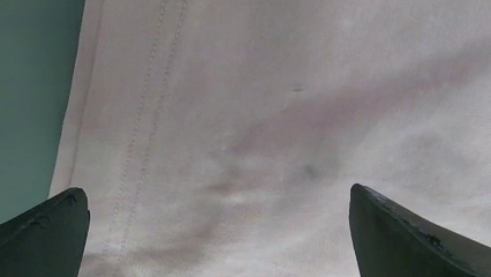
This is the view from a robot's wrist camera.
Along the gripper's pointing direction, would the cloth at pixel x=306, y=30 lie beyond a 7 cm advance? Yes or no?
No.
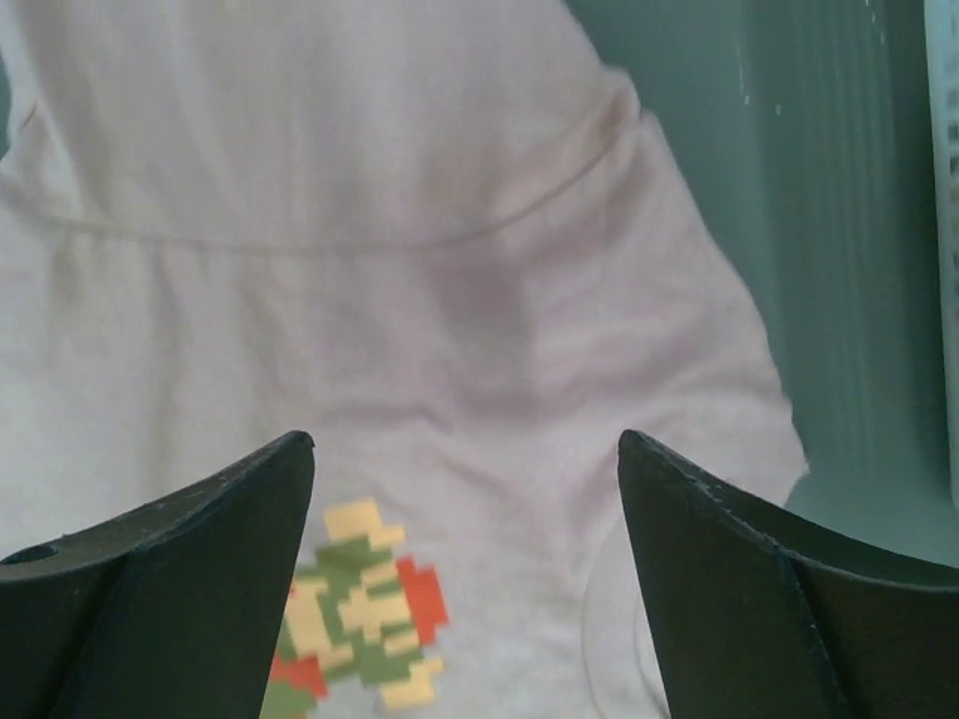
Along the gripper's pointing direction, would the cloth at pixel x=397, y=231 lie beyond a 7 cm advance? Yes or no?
Yes.
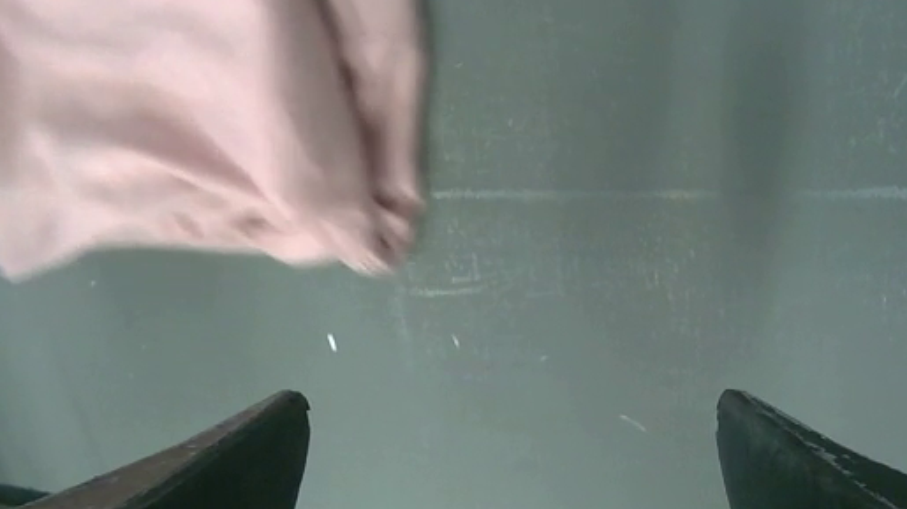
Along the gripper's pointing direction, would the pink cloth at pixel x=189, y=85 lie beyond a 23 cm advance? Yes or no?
No.
